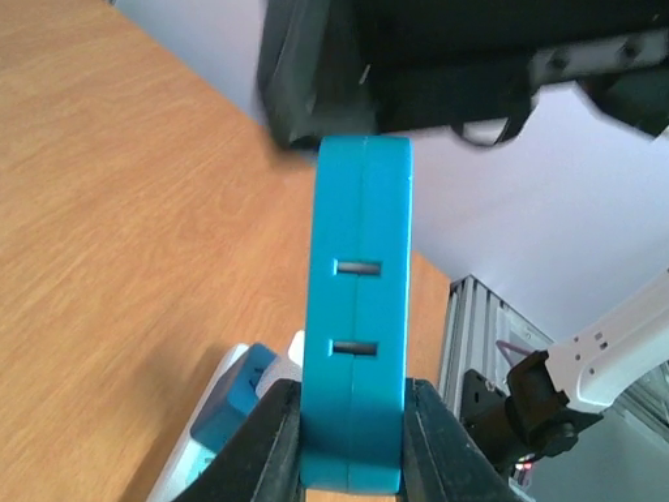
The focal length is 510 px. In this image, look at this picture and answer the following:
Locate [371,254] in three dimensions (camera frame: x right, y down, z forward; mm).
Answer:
(6, 1, 85)

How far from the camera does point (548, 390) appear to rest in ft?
1.676

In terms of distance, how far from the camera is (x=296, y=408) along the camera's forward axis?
0.087 metres

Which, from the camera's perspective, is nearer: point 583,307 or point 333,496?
point 333,496

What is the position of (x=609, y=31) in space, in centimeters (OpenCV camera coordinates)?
(7.5, -6.0, 13.4)

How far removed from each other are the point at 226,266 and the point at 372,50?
420 millimetres

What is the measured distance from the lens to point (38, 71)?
0.555 metres

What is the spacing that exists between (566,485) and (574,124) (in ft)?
1.563

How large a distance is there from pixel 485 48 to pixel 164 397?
373mm

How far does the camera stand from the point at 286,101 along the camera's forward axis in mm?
88

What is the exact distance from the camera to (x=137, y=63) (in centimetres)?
67.1

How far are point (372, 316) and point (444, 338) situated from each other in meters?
0.662

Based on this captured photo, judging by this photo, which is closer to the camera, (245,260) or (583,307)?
(245,260)

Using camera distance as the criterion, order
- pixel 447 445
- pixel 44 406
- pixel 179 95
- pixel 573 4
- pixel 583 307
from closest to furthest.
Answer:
pixel 447 445 → pixel 573 4 → pixel 44 406 → pixel 179 95 → pixel 583 307

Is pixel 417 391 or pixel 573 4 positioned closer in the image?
pixel 417 391

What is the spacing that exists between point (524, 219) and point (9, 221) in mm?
665

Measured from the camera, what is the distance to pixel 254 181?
66.4 centimetres

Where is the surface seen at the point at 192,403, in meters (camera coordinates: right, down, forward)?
(-0.117, 0.125, 0.429)

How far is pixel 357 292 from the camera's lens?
85 millimetres

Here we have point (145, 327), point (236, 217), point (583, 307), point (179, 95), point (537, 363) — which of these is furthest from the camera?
point (583, 307)

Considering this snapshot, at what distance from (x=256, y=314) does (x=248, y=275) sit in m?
0.049

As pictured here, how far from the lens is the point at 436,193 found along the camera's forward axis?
78.9 cm

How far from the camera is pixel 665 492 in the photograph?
788 millimetres
